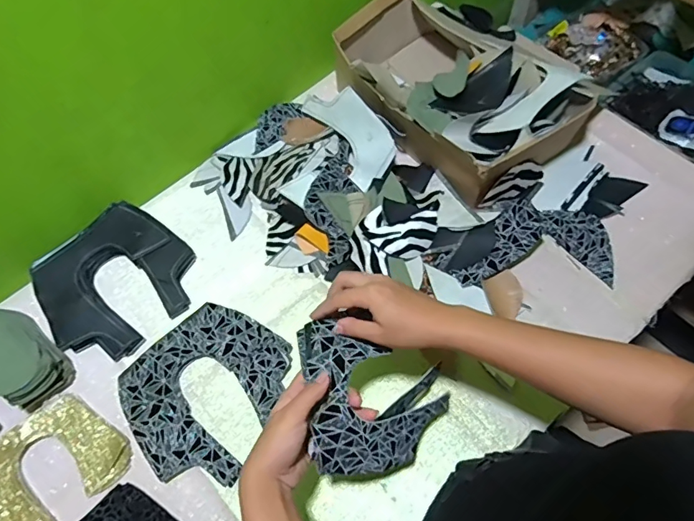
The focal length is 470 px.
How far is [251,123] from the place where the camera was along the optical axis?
30.20 inches

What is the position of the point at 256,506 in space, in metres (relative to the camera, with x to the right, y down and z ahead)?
(-0.074, 0.204, 0.392)

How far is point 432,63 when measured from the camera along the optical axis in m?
0.806

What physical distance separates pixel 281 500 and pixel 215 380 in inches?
9.23

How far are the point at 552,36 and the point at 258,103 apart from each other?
1.982 ft

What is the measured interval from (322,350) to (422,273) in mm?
208

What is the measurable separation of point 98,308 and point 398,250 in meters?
0.408

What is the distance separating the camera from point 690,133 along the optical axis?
0.798 m

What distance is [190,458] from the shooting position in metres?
0.546

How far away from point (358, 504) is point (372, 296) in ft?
0.826

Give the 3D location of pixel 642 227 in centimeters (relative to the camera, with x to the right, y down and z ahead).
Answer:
(40.9, -4.6, 65.6)

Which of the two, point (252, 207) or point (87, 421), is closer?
point (87, 421)

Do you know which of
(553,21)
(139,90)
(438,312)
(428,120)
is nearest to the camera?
(438,312)

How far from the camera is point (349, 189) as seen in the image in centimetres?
67.7

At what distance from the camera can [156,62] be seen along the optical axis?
59.1cm

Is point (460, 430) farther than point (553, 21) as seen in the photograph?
No

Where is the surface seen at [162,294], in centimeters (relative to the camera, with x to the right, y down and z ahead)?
(-24.9, 4.6, 63.8)

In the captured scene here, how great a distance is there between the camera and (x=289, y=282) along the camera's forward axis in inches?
25.74

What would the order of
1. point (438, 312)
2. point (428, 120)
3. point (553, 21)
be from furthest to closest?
point (553, 21)
point (428, 120)
point (438, 312)

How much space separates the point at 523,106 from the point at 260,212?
0.396 m

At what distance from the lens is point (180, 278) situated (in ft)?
2.162

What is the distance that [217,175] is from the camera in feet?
2.382
